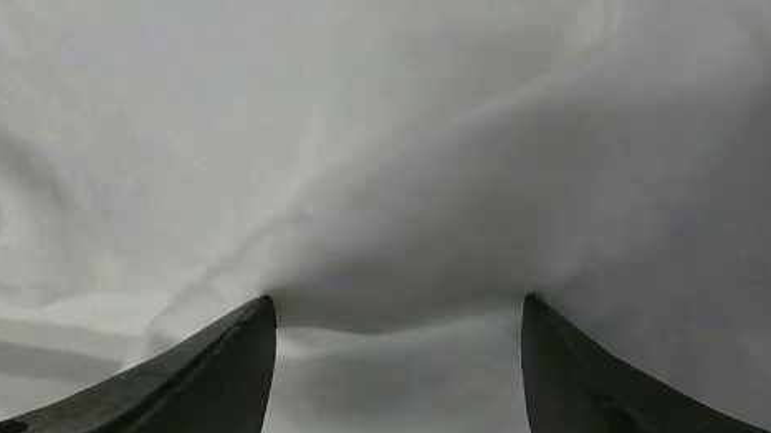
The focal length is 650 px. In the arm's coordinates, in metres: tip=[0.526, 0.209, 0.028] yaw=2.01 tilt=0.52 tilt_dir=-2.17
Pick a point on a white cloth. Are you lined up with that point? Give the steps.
White cloth: at (399, 88)
Where the gripper would land: (399, 308)
Offset right in the image ≈ 0.000 m
Offset up in the image ≈ 0.051 m
Image right, in the arm's axes = (cos(yaw), sin(yaw)) = (cos(2.01), sin(2.01)) = (-0.425, 0.905)
Image up, in the arm's axes = (-sin(yaw), cos(yaw)) = (-0.905, -0.425)
Move = offset right × image right + offset up × image up = 0.000 × (-0.425, 0.905) + 0.051 × (-0.905, -0.425) = (-0.046, -0.022) m
Target = tip + move = (0.526, 0.209) + (-0.046, -0.022) = (0.480, 0.187) m
Distance to move = √((-0.046)² + (-0.022)²) = 0.051 m
Lined up (within 0.02 m)? 0.051 ≥ 0.02, so no
